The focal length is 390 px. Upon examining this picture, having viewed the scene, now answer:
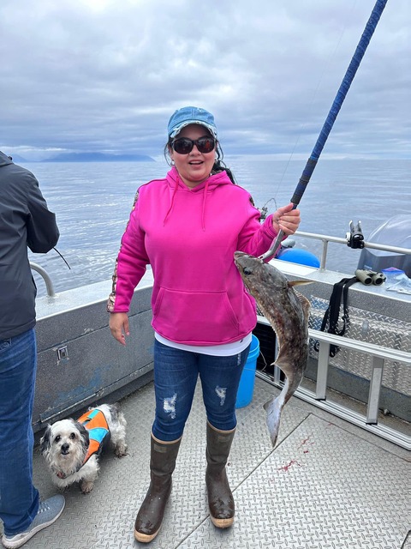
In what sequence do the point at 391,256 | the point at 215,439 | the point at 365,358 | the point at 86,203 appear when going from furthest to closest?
the point at 86,203 → the point at 391,256 → the point at 365,358 → the point at 215,439

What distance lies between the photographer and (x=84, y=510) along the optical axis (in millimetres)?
2508

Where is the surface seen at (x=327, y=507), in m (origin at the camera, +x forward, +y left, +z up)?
(2.49, -0.78, -1.48)

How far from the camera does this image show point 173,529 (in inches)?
92.0

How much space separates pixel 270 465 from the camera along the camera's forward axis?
9.32 feet

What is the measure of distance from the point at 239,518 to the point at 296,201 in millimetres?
1946

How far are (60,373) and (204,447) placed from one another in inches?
49.1

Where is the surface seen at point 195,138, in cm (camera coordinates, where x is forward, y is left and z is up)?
(188, 5, 65)

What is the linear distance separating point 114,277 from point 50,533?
1.60 meters

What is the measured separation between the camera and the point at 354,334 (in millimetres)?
3439

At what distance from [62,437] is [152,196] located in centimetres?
166

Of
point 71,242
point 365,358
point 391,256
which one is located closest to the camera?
point 365,358

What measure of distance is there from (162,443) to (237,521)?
72 cm

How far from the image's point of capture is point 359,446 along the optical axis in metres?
3.03

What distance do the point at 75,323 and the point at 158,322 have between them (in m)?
1.19

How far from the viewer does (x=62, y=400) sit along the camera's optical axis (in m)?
3.06

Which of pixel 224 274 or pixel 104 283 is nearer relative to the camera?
pixel 224 274

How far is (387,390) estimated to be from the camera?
11.2 feet

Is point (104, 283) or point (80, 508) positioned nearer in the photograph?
point (80, 508)

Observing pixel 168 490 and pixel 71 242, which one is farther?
pixel 71 242

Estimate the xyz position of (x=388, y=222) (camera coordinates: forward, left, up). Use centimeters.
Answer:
(571, -267, 76)

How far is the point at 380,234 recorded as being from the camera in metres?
5.59

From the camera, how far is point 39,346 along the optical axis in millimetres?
2814
